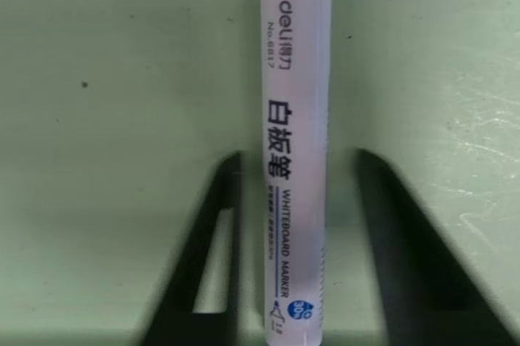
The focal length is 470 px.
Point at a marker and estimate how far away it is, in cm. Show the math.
Position in the image: (295, 140)
Opposite edges: (263, 146), (327, 146)
Size in the image = 327 - 263 = 64 px
Actual size ~ 1.5 cm
Depth = focal length * actual size / size in the image = 470 * 1.5 / 64 = 11.0 cm
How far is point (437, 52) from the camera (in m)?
0.113
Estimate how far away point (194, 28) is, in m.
0.114
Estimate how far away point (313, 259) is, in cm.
12.0
